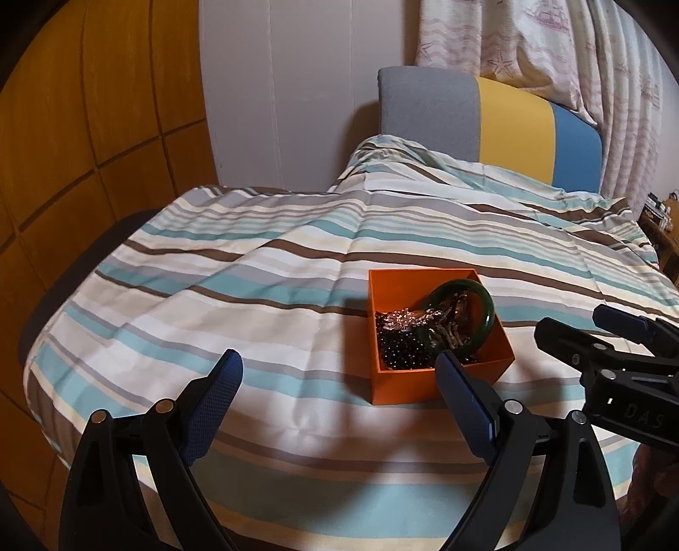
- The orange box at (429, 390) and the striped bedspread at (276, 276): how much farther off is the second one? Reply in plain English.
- About 13 cm.
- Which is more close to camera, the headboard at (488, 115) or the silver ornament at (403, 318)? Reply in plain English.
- The silver ornament is in front.
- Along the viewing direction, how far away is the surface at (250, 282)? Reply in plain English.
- It's 29 cm away.
